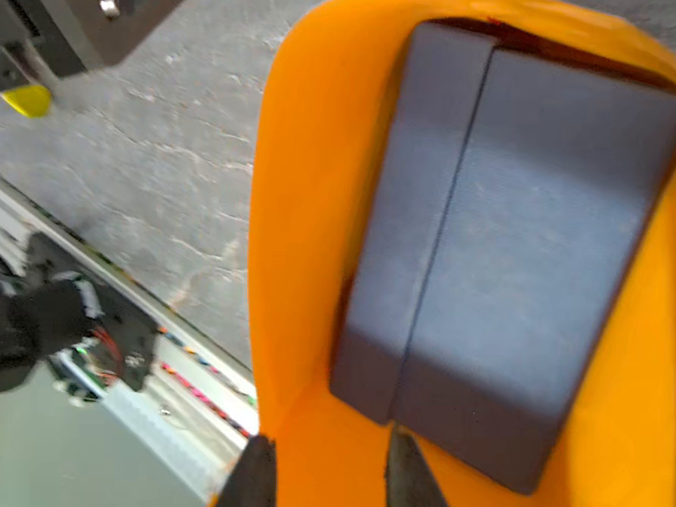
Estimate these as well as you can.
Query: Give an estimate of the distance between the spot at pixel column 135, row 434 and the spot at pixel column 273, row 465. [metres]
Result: 0.477 metres
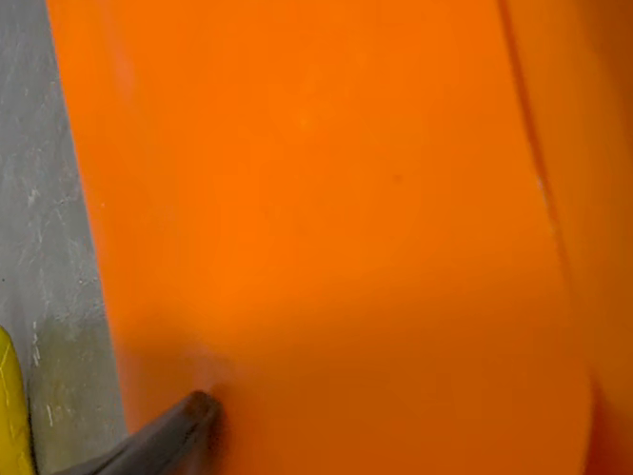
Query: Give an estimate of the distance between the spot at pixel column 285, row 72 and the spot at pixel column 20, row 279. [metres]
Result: 0.506 metres
